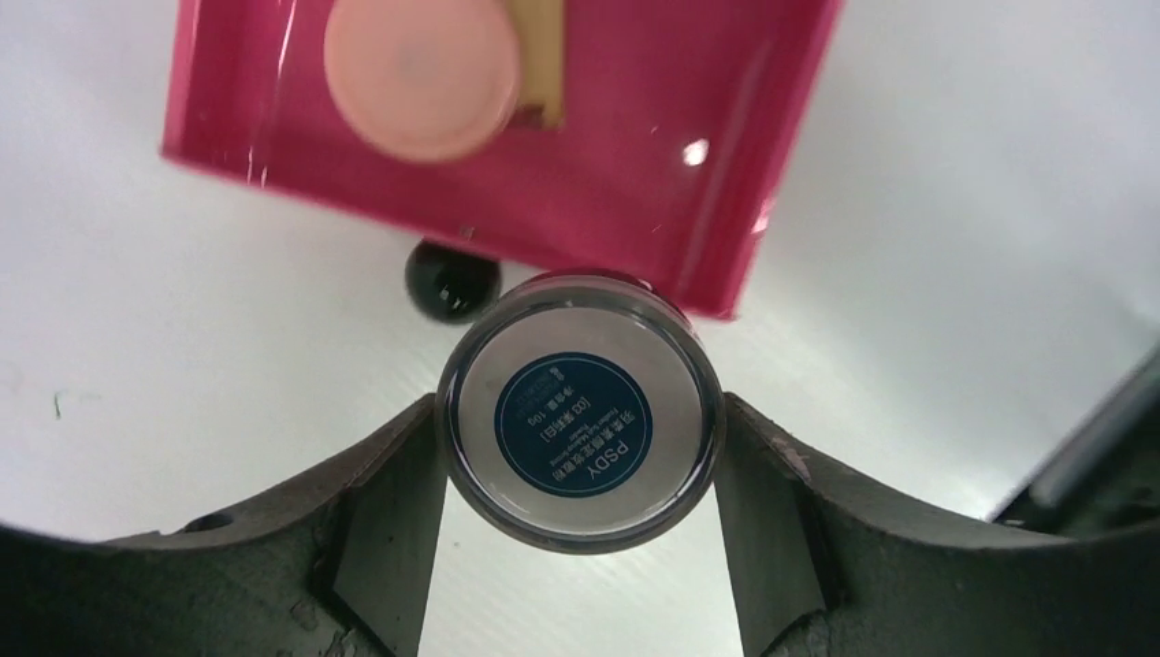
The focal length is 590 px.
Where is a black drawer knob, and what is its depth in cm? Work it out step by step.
Location: (450, 278)
Edges: (440, 322), (460, 251)
Span in pixels = √((460 - 440)² + (322 - 251)²) = 74 px
Real span ≈ 2.3 cm
Depth = focal length × real span / span in pixels = 590 × 2.3 / 74 = 18.3 cm
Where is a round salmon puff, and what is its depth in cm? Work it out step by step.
Location: (422, 75)
Edges: (327, 82), (520, 82)
Span in pixels = 520 - 327 = 193 px
Real span ≈ 5.4 cm
Depth = focal length × real span / span in pixels = 590 × 5.4 / 193 = 16.5 cm
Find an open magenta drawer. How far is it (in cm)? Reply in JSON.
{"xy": [713, 164], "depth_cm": 20.2}
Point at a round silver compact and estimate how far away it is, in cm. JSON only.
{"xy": [580, 411], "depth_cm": 12.7}
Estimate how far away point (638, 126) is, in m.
0.20
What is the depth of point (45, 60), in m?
0.19
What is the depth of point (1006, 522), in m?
0.24
